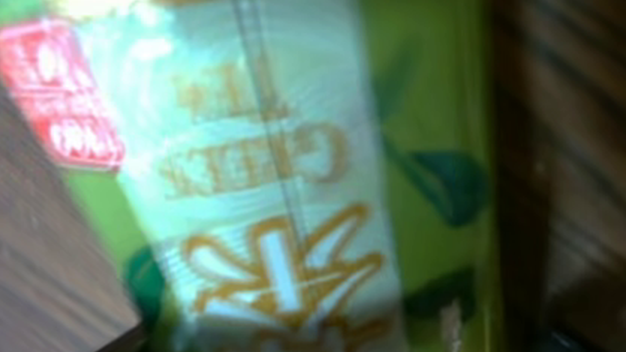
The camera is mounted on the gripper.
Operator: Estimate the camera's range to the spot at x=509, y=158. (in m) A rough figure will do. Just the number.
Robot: 0.08
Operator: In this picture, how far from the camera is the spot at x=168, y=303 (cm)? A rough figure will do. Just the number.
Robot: 7
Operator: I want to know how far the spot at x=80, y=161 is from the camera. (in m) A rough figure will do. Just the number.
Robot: 0.06
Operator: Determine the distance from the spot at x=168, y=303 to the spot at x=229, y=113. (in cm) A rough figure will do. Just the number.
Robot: 3
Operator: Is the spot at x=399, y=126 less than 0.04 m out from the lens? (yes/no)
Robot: No
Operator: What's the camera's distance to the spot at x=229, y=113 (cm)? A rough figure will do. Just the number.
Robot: 6
